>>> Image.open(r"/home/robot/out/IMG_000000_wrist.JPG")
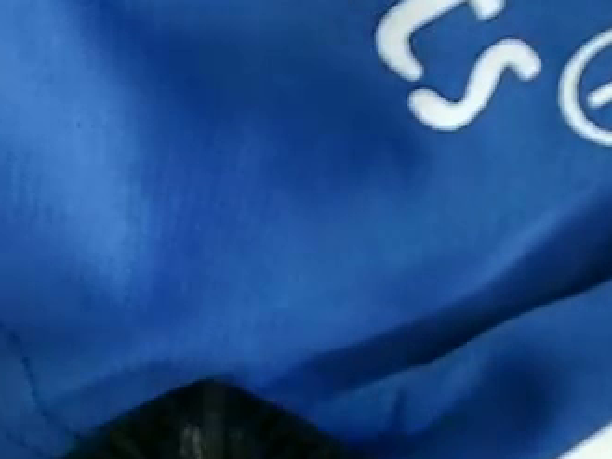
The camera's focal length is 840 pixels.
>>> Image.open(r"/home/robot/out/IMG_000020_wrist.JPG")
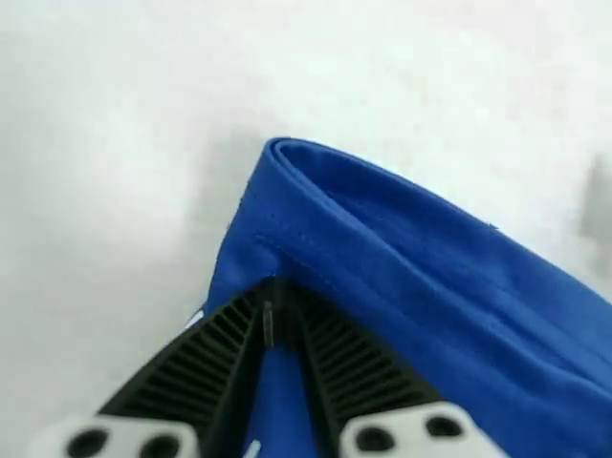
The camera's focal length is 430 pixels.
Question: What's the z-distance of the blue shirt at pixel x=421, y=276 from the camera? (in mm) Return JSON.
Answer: {"result_mm": 124}

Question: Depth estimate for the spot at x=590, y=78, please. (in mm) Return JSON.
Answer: {"result_mm": 112}

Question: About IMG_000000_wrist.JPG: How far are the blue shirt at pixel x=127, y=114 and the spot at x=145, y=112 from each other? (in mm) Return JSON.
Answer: {"result_mm": 2}

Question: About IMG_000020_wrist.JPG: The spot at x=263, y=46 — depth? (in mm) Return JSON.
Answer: {"result_mm": 112}

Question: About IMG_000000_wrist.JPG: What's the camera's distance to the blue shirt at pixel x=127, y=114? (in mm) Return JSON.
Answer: {"result_mm": 101}

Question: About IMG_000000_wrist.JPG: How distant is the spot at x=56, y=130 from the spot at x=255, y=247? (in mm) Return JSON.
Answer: {"result_mm": 29}

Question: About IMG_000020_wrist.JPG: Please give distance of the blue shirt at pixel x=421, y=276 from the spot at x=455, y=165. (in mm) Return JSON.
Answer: {"result_mm": 33}

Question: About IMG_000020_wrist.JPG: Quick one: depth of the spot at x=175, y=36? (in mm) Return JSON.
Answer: {"result_mm": 113}

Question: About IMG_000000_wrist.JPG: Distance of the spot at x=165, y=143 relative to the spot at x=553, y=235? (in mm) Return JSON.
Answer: {"result_mm": 54}

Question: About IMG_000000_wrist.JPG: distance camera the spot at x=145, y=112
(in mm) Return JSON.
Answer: {"result_mm": 102}

